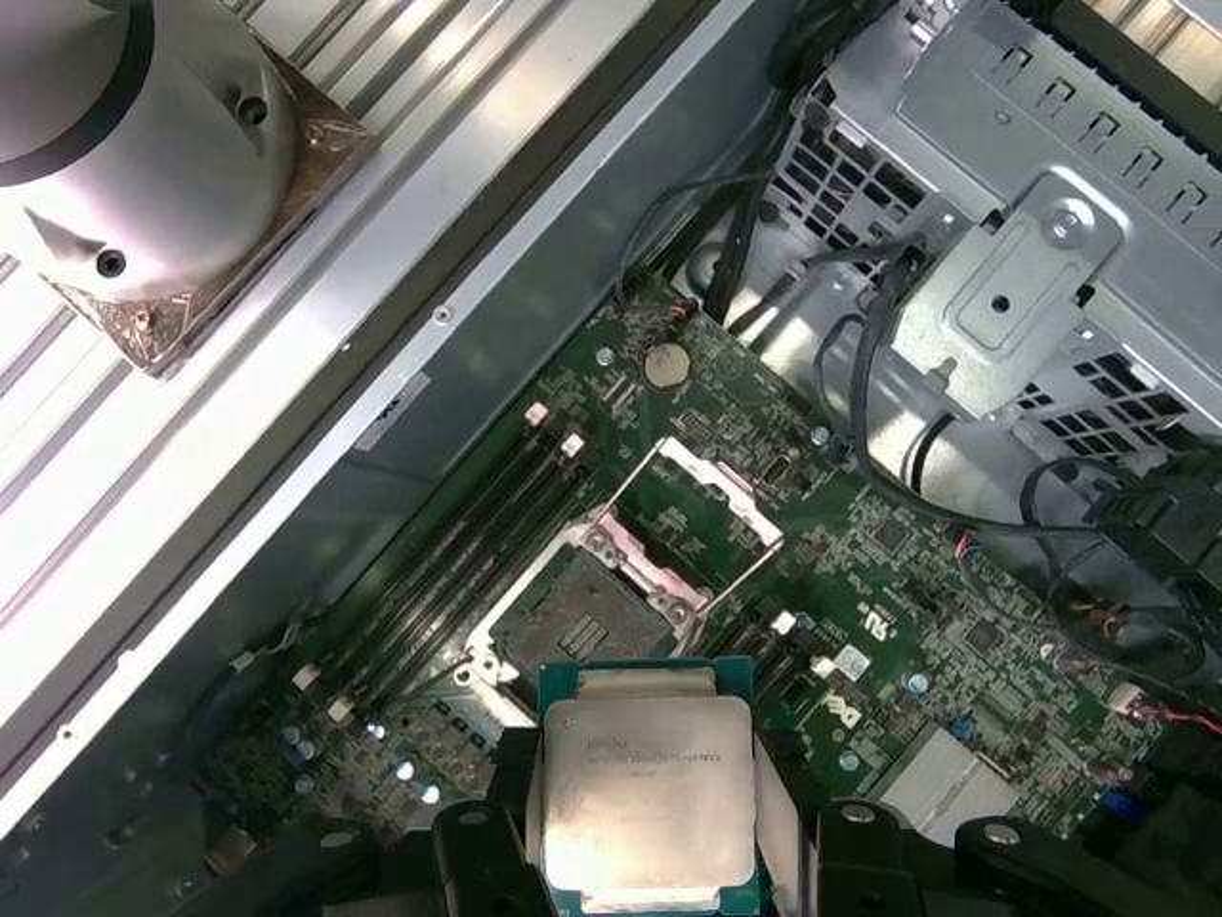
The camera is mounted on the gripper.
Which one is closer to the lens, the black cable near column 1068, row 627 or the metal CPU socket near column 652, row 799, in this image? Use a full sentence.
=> Checking the black cable near column 1068, row 627 against the metal CPU socket near column 652, row 799, the one with less depth is the metal CPU socket.
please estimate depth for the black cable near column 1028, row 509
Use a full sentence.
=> The black cable near column 1028, row 509 has a depth from the camera of 31.7 cm.
